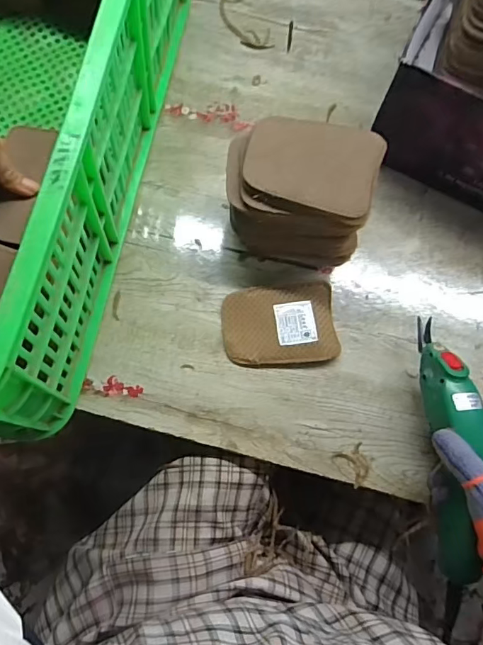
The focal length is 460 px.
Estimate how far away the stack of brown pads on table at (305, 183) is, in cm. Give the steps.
Endpoints: (225, 188), (375, 188)
Real size ~ 15.1 cm
Apparent size = 375 - 225 = 150 px
Depth = focal length * real size / apparent size = 460 * 15.1 / 150 = 46.3 cm
